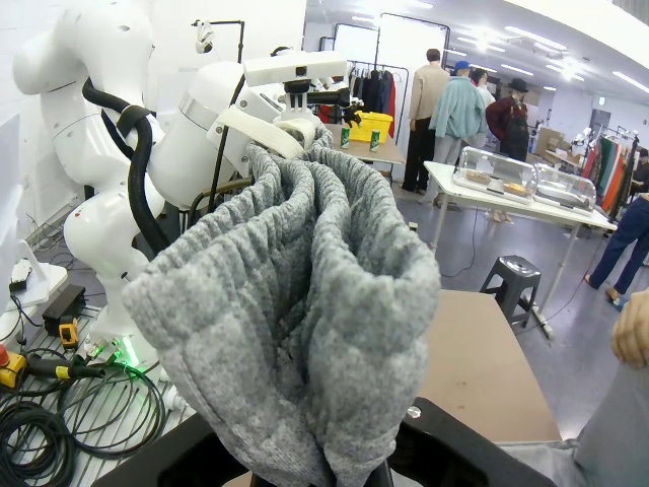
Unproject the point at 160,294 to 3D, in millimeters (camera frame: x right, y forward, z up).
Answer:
(-31, 64, -8)

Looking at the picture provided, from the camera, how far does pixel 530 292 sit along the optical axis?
220.6 cm

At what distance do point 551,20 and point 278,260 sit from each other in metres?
4.33

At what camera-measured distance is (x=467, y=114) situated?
3366 mm

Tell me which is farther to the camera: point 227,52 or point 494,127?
point 494,127

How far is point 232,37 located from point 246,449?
8.479ft

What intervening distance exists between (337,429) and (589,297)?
3.36 m

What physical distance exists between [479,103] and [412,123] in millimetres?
860

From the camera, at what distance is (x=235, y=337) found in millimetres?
70

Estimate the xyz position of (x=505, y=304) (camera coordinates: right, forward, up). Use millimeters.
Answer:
(1116, 2066, -322)

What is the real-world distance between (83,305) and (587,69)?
6407 mm

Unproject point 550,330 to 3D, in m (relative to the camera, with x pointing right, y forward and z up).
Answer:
(1.507, 2.098, -0.518)

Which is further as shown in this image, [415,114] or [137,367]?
[415,114]

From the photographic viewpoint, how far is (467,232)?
340.8cm

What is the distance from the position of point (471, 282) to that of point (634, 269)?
155.2cm

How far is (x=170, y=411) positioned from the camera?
641 mm

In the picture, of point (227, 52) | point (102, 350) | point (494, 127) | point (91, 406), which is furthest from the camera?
point (494, 127)

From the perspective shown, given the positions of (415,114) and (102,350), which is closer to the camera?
(102,350)

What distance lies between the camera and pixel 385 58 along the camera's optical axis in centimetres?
392.2

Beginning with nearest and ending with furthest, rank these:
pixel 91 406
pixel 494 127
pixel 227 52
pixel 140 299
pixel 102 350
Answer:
pixel 140 299 < pixel 91 406 < pixel 102 350 < pixel 227 52 < pixel 494 127

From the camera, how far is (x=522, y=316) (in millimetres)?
2115

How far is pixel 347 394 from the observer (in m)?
0.07

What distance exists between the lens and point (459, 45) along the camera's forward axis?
4.47 metres
